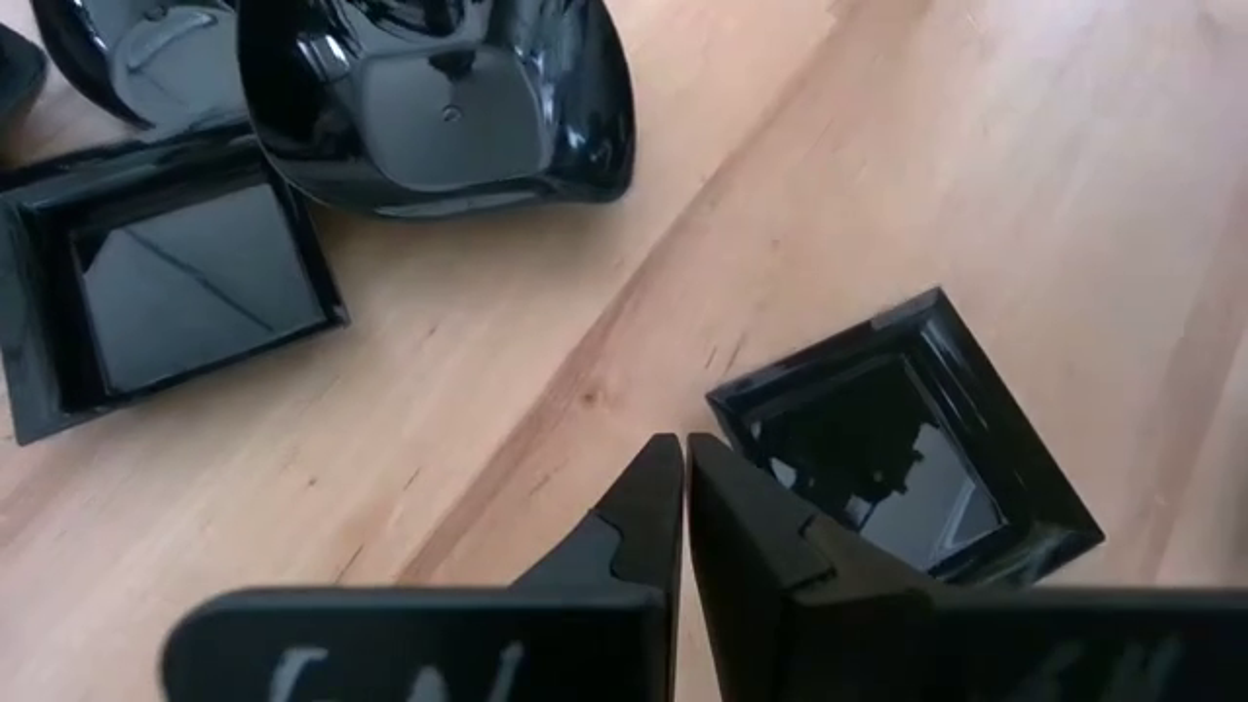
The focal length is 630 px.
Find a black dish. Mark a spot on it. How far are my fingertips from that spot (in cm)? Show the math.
Where the fingertips would meet: pixel (688, 468), depth: about 11.0 cm
Black dish: pixel (439, 108), depth: about 16.5 cm
Ahead = object depth - fingertip depth = 16.5 - 11.0 = 5.5 cm
Right of the fingertips: about -6.0 cm
Down from the fingertips: about -8.4 cm
Total distance = sqrt(ahead^2 + right^2 + down^2) = sqrt(5.5^2 + (-6.0)^2 + (-8.4)^2) = 11.7 cm
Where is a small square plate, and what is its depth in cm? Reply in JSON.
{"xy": [878, 420], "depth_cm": 14.6}
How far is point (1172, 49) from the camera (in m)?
0.200
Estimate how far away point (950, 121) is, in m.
0.182
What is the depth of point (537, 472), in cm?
13.9
